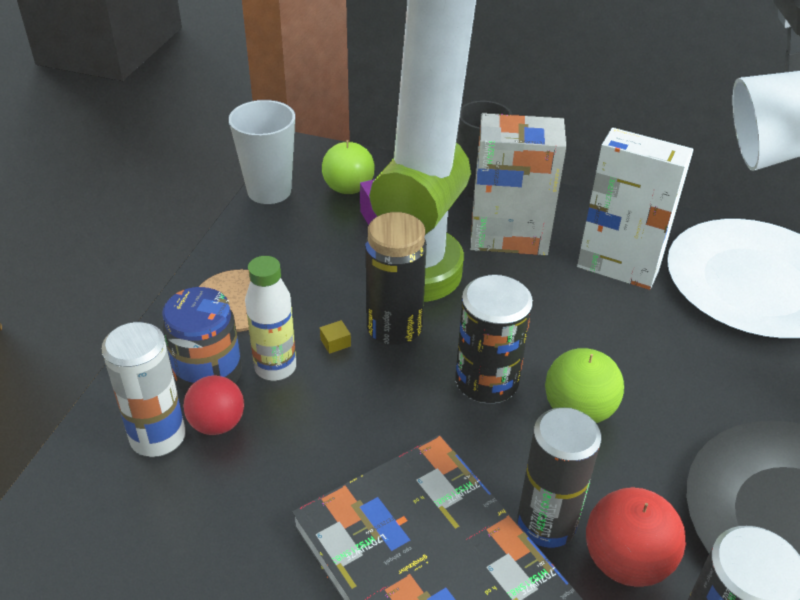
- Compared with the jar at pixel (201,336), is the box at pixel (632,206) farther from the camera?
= Yes.
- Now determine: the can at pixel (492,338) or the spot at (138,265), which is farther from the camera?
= spot at (138,265)
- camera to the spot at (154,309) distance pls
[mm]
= 993
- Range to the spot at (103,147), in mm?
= 2745
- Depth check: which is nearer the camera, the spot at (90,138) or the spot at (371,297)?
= spot at (371,297)
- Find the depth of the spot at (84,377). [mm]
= 2051
